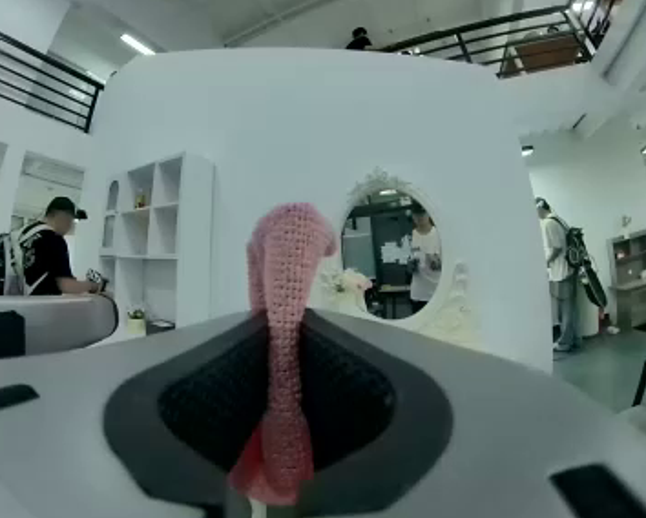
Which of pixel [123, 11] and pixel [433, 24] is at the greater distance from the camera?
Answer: pixel [433, 24]
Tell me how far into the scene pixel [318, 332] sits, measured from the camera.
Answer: 0.10 m
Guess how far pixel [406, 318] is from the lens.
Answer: 1.17 m
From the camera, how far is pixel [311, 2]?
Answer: 3.51 m
